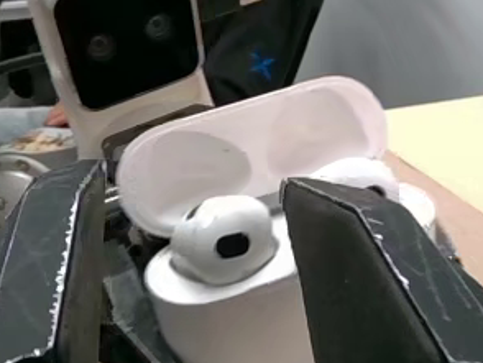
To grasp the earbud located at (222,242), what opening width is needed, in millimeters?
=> Roughly 22 mm.
